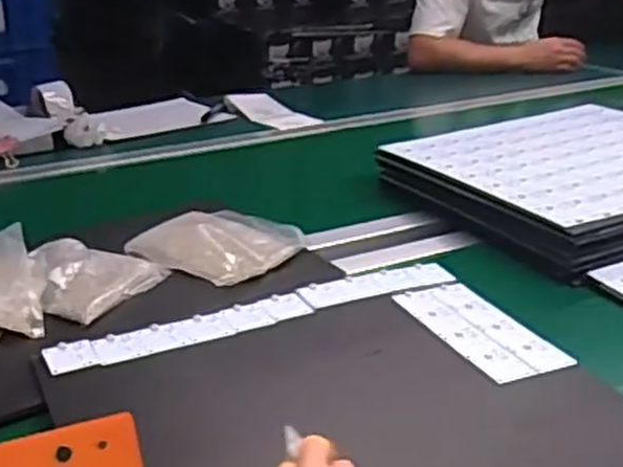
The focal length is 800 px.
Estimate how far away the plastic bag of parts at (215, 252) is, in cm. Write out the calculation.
Edges: (124, 251), (305, 242)
Physical size ≈ 22.4 cm
Apparent size = √((305 − 124)² + (251 − 242)²) = 181 px
Distance from the camera = focal length × physical size / apparent size = 800 × 22.4 / 181 = 99.0 cm
